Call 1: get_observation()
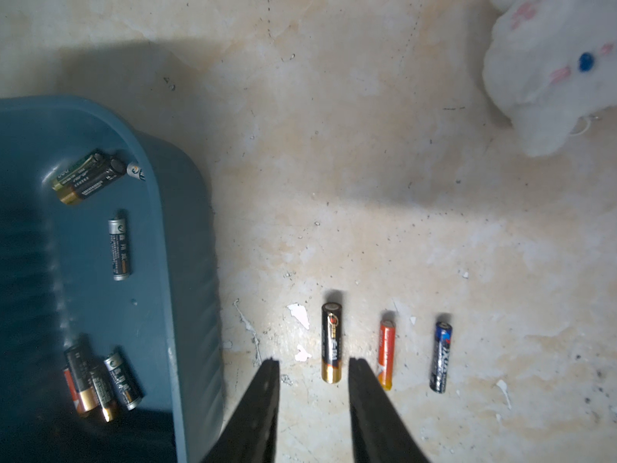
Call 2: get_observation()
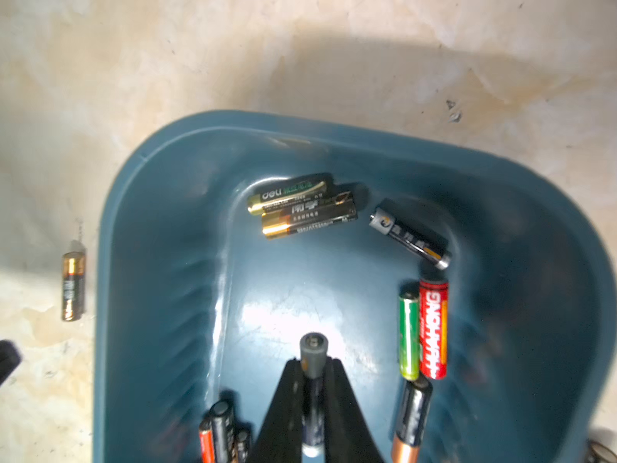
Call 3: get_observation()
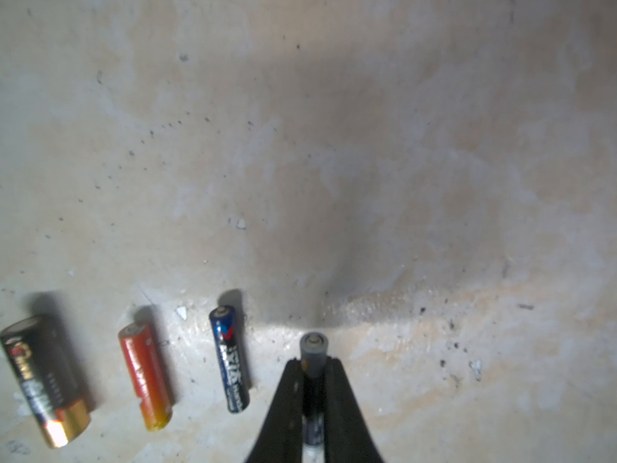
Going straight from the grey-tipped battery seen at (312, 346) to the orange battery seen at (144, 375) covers 0.071 m.
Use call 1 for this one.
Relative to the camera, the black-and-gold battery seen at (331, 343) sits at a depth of 0.173 m.
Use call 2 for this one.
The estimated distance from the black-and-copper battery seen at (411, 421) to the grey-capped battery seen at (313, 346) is 0.105 m.
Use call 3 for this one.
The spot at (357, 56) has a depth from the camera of 0.088 m.
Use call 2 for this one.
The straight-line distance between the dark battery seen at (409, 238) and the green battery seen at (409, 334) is 0.047 m.
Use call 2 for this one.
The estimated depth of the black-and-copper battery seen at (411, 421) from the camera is 0.147 m.
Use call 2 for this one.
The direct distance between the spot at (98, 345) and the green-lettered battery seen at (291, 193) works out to 0.095 m.
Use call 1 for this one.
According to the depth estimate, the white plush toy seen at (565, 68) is 0.117 m from the camera.
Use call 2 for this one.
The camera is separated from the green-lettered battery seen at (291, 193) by 0.131 m.
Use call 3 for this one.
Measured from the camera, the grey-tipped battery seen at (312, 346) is 0.084 m away.
